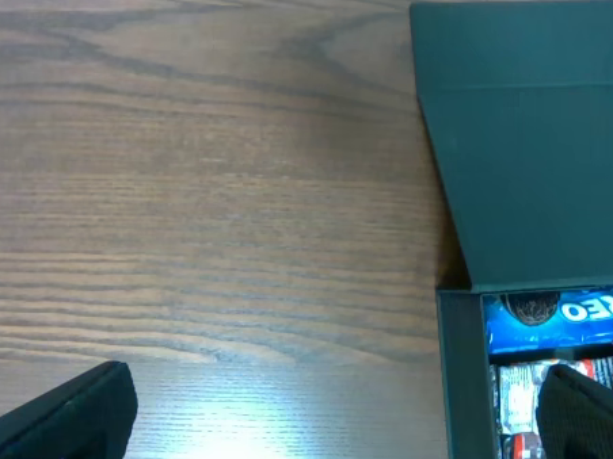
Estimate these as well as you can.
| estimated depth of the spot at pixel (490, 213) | 29.5 cm |
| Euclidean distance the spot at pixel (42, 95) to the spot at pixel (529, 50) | 39.9 cm |
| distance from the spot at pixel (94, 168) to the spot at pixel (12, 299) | 11.4 cm |
